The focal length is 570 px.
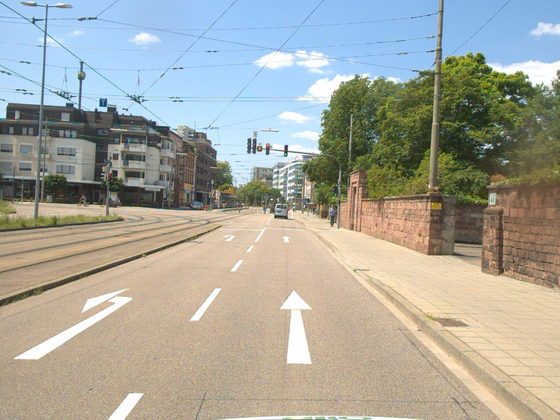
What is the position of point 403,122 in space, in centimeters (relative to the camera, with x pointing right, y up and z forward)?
(871, 592, 3974)

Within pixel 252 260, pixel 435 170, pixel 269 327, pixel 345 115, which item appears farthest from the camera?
pixel 345 115

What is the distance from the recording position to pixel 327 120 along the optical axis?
56.0 meters

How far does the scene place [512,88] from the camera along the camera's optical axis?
46.5 meters

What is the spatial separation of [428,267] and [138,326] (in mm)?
9422

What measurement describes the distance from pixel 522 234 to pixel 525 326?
5.86 meters

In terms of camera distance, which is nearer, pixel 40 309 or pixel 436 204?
pixel 40 309

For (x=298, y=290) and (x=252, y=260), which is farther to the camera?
(x=252, y=260)

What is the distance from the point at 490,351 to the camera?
5632 mm

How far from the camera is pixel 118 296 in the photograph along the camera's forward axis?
9.58m

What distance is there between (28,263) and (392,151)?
108 feet

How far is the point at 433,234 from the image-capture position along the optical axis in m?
18.6

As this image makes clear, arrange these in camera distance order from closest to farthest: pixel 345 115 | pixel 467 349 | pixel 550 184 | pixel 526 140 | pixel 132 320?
pixel 467 349, pixel 132 320, pixel 550 184, pixel 526 140, pixel 345 115

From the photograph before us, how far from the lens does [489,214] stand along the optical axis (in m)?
13.9

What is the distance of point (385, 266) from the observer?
48.6ft

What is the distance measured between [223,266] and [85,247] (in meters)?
5.97

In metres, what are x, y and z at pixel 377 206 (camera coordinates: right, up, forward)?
(5.07, 0.17, 29.11)

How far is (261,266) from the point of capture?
14814mm

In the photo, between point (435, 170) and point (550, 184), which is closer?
point (550, 184)

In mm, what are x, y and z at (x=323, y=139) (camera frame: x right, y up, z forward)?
(4094, 6265, 52435)

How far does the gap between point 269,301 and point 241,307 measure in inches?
29.9

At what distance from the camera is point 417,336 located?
6.79 m

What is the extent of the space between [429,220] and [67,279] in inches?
466
